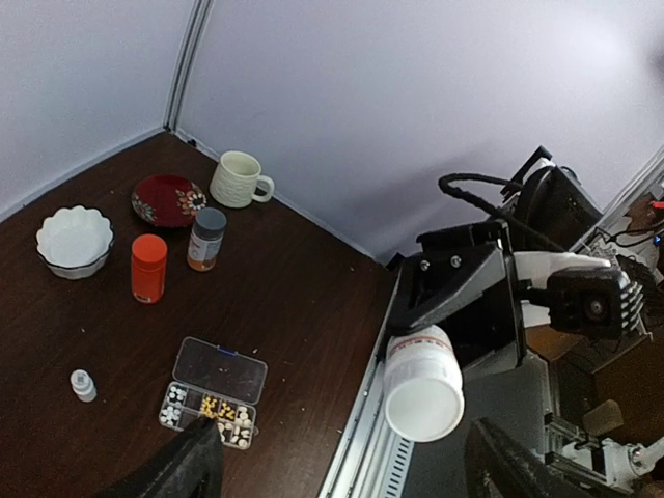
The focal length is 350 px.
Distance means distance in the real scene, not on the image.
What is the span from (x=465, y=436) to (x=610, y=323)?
55.4 cm

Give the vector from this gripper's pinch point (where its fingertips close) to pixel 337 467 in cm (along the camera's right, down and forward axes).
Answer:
(-0.7, 25.5, 36.4)

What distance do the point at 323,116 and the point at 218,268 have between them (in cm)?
39.5

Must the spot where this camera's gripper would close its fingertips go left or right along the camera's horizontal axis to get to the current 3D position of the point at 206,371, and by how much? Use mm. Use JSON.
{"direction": "left", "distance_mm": 191}

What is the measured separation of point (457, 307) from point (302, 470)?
40.0 cm

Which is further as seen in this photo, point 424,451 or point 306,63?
point 306,63

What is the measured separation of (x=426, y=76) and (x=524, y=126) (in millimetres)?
218

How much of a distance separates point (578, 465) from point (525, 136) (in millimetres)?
786

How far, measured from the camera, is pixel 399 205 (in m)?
0.786

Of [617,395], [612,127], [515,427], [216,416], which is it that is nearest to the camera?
[216,416]

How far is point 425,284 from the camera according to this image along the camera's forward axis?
0.206 metres

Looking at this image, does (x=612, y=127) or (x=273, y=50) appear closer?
(x=612, y=127)

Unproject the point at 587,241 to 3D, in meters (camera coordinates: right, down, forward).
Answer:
(0.546, -0.041, 0.644)

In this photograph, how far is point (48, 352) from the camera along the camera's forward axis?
35.9 centimetres

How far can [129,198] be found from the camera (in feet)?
1.973

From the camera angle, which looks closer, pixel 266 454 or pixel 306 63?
pixel 266 454

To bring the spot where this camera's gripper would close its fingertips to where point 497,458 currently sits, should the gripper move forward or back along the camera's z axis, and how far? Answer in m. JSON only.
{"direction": "back", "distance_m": 0.025}

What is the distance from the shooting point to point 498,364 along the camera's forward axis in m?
0.182

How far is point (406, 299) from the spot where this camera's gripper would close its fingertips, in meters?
0.098

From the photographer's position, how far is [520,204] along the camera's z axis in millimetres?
257

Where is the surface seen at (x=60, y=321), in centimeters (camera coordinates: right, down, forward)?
(-41.5, 9.1, 39.6)

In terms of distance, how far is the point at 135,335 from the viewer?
0.449 m

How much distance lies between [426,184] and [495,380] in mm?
478

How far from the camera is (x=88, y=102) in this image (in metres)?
0.521

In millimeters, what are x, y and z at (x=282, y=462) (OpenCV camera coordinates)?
(-83, 283, 429)

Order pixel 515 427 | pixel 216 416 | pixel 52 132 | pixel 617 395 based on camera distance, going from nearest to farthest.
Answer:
pixel 216 416 < pixel 52 132 < pixel 515 427 < pixel 617 395

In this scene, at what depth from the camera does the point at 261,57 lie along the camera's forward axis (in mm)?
681
